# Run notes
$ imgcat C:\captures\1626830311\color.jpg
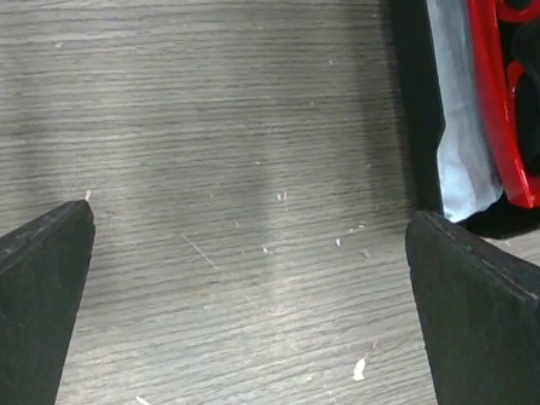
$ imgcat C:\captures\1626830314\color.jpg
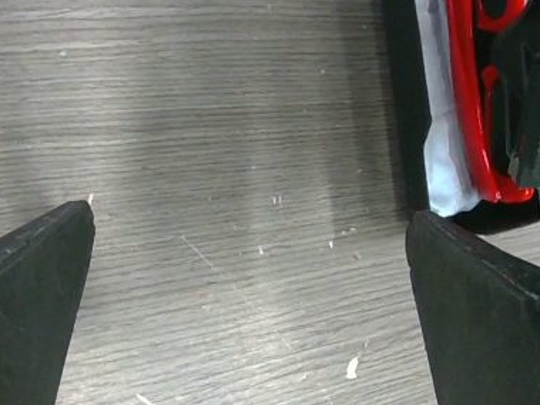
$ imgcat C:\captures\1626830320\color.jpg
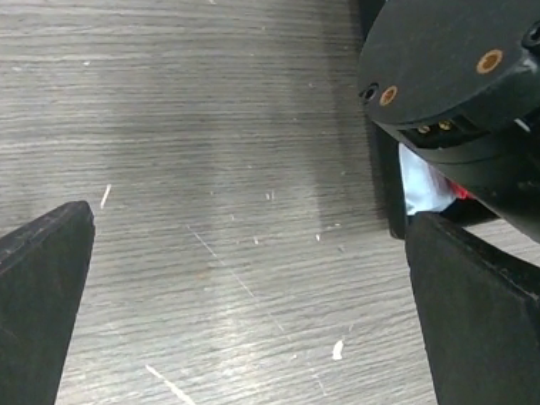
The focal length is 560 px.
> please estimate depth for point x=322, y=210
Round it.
Approximately 11 in.
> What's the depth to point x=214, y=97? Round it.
10 in or so.
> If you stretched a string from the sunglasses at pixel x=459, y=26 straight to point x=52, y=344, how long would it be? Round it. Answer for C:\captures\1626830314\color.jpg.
About 8 in apart.
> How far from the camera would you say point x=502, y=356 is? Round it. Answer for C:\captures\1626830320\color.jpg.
About 4 in from the camera.
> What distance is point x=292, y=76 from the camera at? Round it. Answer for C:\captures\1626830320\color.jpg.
Depth: 11 in.
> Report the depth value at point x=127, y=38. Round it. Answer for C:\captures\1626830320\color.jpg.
10 in from the camera.
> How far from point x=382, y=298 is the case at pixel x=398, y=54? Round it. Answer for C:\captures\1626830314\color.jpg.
approx 4 in
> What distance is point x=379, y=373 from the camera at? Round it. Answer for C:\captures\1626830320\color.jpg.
Its depth is about 12 in.
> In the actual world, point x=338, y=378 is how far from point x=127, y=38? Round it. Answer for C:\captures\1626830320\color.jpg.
Close to 8 in.
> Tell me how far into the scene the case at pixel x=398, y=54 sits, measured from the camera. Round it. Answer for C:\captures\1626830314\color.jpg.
Roughly 10 in from the viewpoint.
